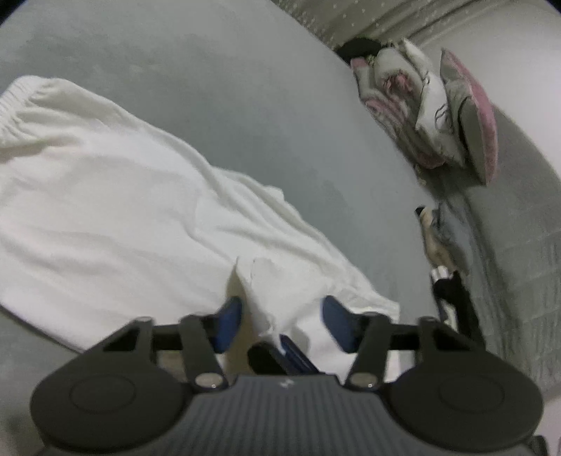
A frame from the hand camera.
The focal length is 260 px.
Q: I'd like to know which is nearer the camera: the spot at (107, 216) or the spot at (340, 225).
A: Should be the spot at (107, 216).
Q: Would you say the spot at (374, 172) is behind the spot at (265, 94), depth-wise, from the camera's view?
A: yes
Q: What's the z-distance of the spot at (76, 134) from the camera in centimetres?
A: The camera is 11.0 cm from the spot at (76, 134).
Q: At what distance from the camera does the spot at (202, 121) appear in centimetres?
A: Depth: 22.3 cm.
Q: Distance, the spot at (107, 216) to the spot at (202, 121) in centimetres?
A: Approximately 14.3 cm.
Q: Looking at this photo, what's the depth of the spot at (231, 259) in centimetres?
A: Its depth is about 17.7 cm.
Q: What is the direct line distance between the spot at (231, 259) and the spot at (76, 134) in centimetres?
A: My estimate is 13.8 cm.
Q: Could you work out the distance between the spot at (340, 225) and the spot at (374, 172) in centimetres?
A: 28.4 cm or so.
